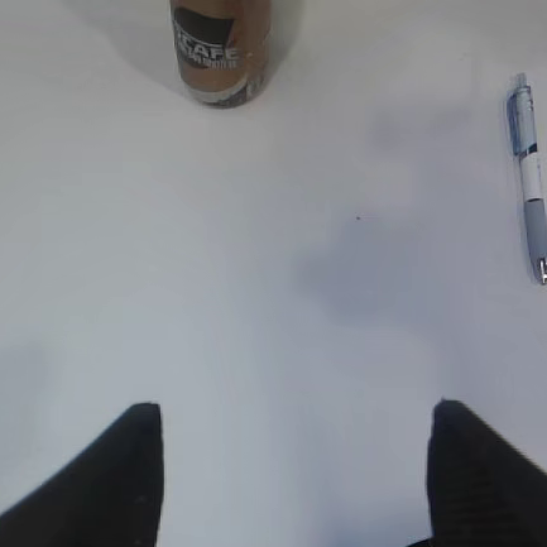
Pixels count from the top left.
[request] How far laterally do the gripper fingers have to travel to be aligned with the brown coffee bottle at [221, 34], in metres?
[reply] left by 0.038
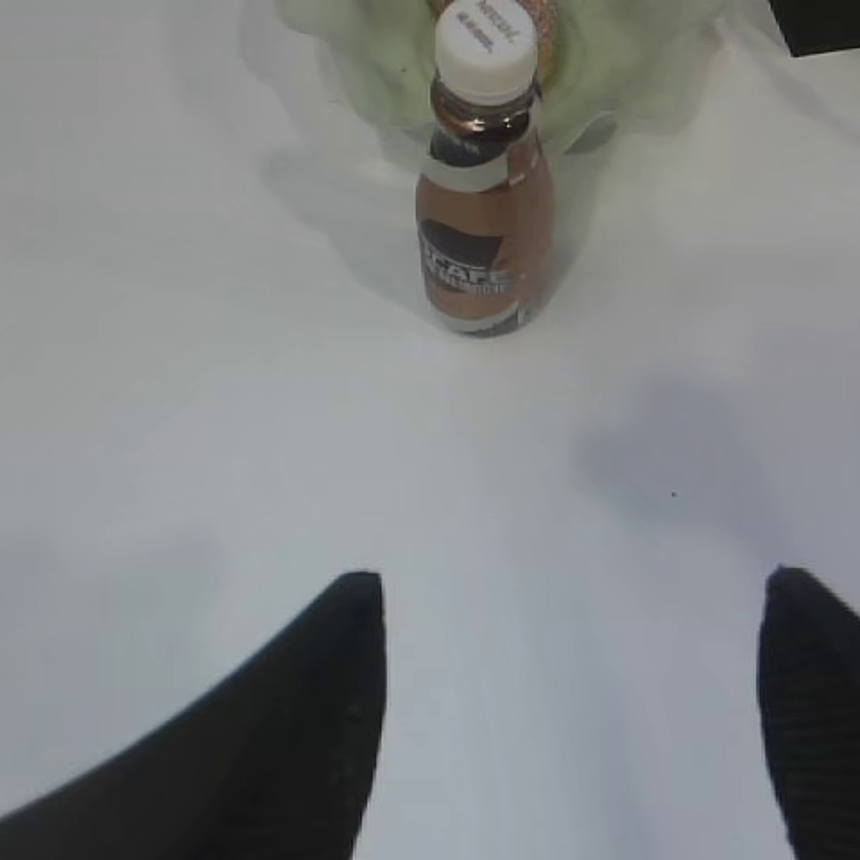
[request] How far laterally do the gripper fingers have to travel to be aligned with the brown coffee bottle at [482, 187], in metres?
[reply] left by 0.031
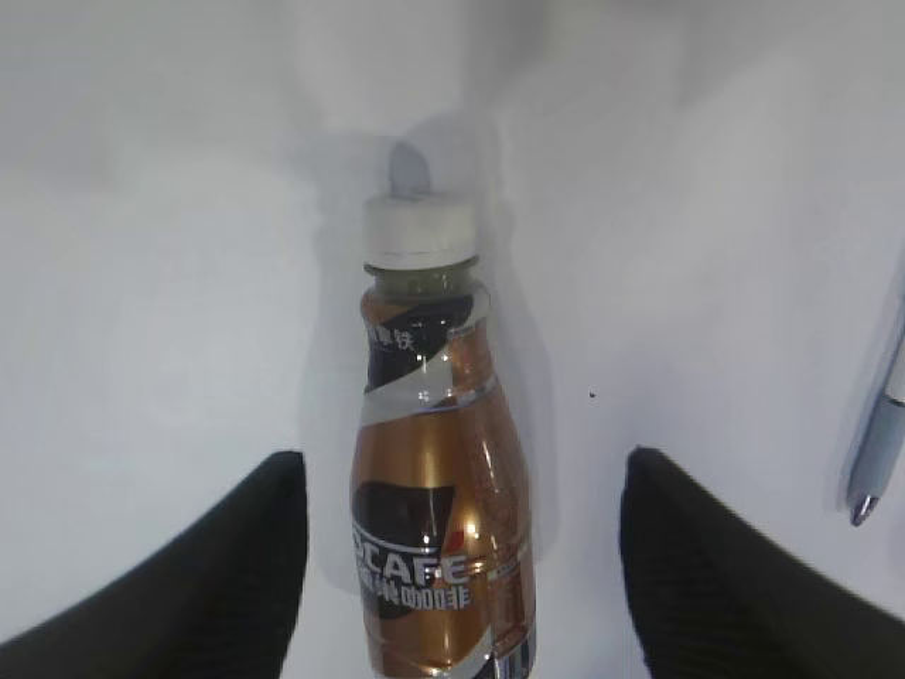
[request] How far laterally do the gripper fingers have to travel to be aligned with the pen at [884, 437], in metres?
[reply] right by 0.159
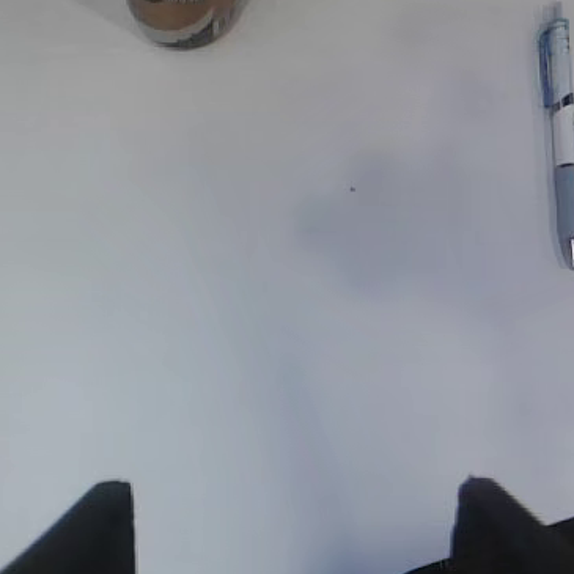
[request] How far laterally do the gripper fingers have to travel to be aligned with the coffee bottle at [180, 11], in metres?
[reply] left by 0.052
